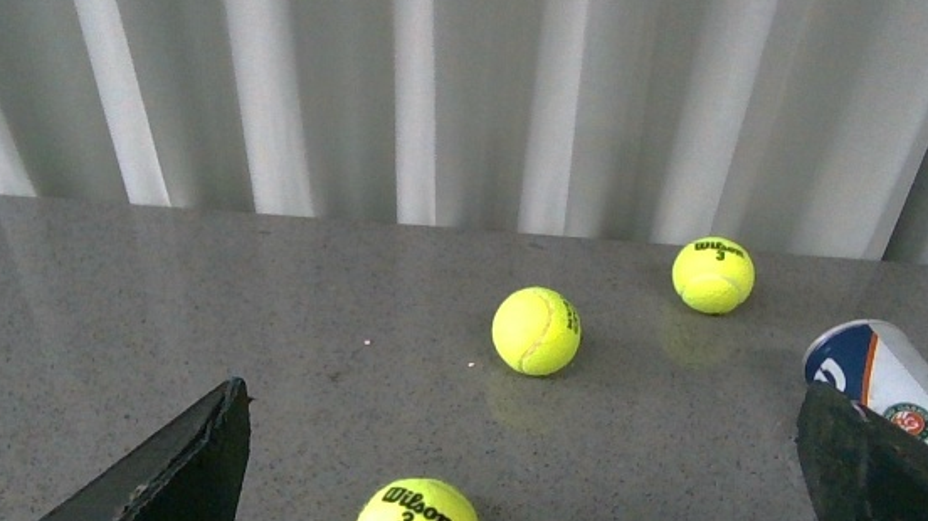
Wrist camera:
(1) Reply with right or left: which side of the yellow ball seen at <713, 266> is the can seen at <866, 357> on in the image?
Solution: right
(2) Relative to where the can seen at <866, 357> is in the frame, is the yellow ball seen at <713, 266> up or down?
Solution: up
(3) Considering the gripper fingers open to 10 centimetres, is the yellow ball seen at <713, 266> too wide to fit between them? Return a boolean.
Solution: false
